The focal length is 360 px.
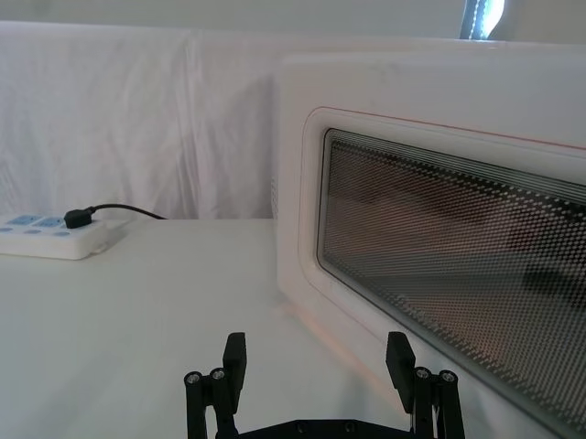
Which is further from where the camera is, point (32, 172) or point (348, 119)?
point (32, 172)

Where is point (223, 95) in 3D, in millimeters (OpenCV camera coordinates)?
(-121, -207, 607)

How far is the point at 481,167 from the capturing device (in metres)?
0.177

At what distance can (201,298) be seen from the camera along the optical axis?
0.400 meters

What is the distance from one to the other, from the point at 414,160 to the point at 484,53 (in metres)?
0.067

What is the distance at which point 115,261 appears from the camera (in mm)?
475

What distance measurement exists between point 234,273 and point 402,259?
266mm

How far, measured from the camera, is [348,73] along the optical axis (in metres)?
0.237

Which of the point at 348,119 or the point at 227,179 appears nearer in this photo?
the point at 348,119

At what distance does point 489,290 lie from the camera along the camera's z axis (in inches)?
7.27

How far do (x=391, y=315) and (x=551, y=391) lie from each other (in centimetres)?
9.7

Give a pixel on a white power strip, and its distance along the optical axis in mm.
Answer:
(51, 235), 471 mm

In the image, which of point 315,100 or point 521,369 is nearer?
point 521,369

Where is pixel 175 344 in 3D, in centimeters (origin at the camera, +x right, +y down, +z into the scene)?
(-11.0, 11.5, 33.0)

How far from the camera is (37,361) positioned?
1.001 feet

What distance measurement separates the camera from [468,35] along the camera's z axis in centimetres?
83.6

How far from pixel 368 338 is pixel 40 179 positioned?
2.086 ft

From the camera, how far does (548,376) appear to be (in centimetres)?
16.5
